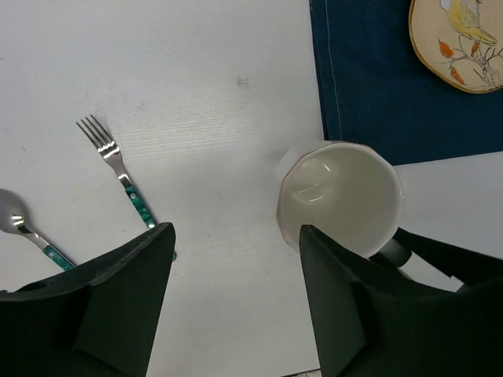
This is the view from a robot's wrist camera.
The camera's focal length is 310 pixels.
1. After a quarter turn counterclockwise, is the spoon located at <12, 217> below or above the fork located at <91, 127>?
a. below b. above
a. below
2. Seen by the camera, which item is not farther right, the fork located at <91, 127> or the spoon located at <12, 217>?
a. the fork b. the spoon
b. the spoon
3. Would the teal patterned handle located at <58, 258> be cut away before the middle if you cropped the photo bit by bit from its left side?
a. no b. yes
b. yes
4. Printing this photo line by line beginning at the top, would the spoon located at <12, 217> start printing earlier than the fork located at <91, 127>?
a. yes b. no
b. no
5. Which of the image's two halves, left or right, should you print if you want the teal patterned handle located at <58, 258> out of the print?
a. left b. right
b. right
